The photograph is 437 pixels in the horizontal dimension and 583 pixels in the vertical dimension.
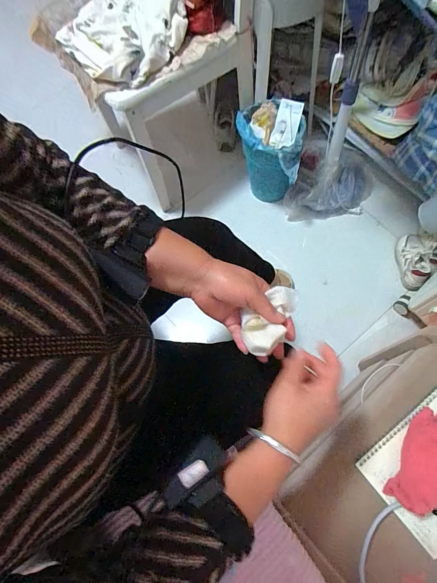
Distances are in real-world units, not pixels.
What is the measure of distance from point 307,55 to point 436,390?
3.600ft

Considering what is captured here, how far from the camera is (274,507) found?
41.9 centimetres

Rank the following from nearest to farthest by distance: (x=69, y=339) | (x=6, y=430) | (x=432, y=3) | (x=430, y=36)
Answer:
(x=6, y=430) → (x=69, y=339) → (x=432, y=3) → (x=430, y=36)

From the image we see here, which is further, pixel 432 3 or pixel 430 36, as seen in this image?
pixel 430 36

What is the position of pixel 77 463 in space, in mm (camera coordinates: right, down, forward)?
(-98, 123, 213)

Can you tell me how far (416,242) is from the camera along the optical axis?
0.97m

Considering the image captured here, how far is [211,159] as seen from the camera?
4.266 ft

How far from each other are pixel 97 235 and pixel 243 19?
823mm

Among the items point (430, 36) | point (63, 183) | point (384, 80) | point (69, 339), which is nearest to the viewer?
point (69, 339)

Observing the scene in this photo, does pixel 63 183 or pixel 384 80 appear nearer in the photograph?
pixel 63 183

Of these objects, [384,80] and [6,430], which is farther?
[384,80]

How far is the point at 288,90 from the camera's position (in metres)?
1.23

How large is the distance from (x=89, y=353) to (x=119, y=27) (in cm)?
87.5

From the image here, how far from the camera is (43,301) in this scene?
0.23 metres

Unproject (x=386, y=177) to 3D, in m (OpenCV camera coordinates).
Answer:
(0.589, -0.383, 1.064)

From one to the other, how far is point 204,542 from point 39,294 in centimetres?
24.2

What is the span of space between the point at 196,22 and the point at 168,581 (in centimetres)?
110.7

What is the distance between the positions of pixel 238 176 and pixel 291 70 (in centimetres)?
37.7

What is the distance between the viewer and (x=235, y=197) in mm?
1280

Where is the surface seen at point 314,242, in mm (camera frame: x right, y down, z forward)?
(359, -167, 1116)

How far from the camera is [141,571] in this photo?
0.763ft

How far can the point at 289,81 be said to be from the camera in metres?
1.20

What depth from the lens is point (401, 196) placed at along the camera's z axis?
104.0cm
